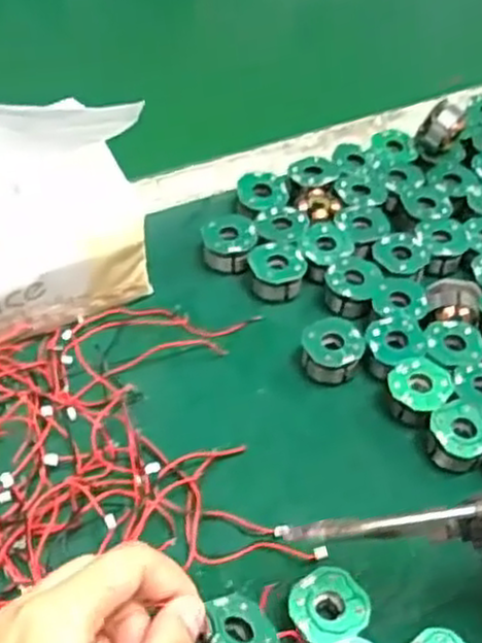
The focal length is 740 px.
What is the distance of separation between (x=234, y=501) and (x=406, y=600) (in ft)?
0.298

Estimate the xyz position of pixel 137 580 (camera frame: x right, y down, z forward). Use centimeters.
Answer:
(-3.4, 8.5, 23.6)

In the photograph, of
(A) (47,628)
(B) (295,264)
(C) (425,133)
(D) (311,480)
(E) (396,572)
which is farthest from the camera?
(C) (425,133)

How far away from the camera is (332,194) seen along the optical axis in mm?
464

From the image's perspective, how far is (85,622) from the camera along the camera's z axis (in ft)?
0.699

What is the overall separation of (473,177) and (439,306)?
0.398ft

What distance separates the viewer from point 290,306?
42.9 cm

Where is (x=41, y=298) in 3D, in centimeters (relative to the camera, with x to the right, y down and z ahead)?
(-10.1, -1.1, 38.6)

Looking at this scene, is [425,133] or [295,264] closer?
[295,264]

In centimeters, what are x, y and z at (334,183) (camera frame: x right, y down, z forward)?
(5.9, -8.4, 46.9)

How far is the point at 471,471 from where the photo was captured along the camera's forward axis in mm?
353

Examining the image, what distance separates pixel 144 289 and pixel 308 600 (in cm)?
20.1

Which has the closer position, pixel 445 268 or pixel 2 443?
pixel 2 443

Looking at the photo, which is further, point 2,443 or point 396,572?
point 2,443

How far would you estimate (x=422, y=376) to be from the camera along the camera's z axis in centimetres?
37.0

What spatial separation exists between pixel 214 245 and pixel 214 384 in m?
0.085

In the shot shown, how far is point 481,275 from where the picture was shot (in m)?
0.421

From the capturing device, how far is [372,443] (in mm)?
371

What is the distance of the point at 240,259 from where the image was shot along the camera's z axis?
1.419 feet

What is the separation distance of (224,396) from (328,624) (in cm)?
14.1

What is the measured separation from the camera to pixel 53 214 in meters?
0.365

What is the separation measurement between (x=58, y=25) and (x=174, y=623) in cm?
80.1

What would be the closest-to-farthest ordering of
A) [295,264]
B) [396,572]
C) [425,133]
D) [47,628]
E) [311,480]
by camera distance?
[47,628], [396,572], [311,480], [295,264], [425,133]
